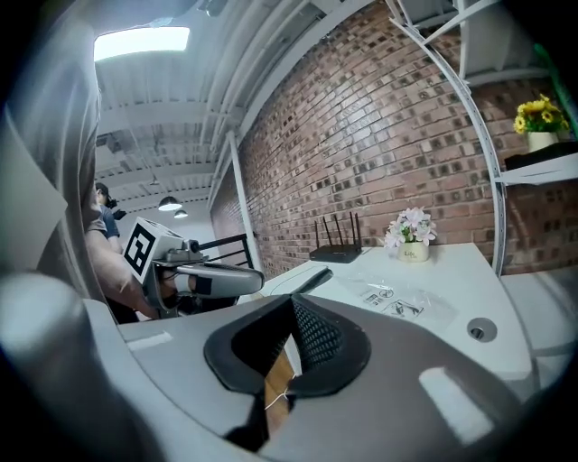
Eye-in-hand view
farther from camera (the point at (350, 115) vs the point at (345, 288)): point at (350, 115)
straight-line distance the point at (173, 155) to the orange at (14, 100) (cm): Can't see any orange
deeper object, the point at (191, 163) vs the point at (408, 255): point at (191, 163)
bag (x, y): (397, 300)
